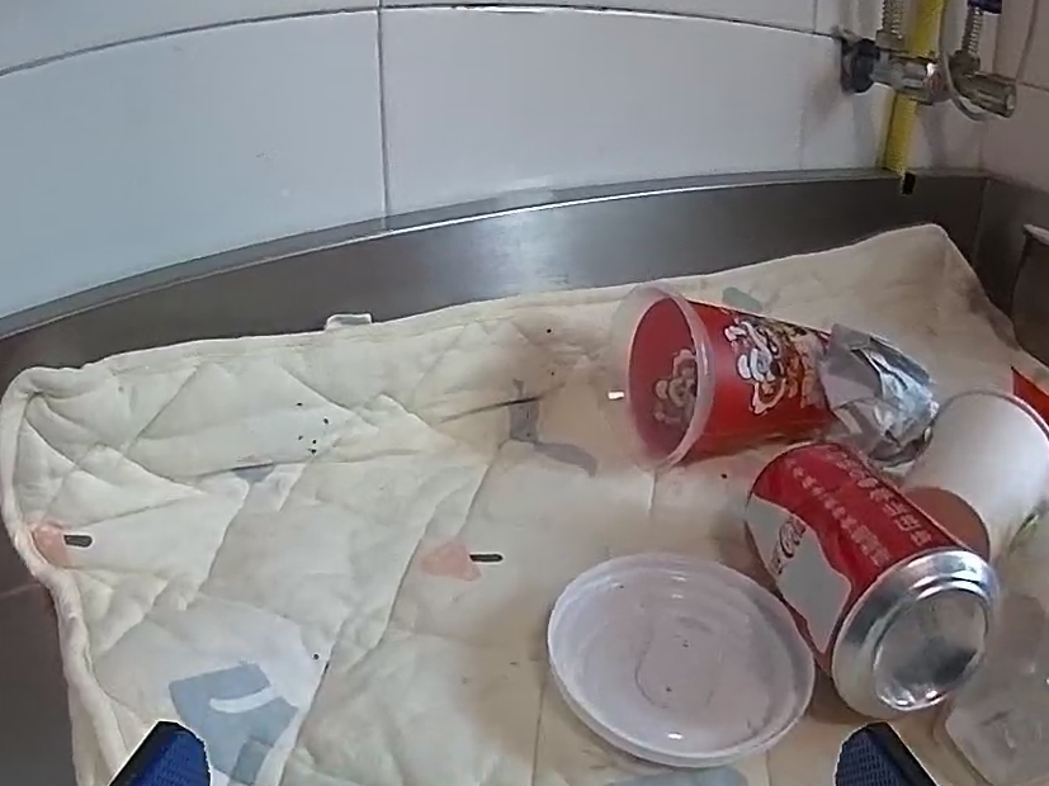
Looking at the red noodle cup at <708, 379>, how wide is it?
7.1 cm

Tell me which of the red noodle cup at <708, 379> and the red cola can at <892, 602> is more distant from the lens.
The red noodle cup

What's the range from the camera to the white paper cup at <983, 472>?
29.6 cm

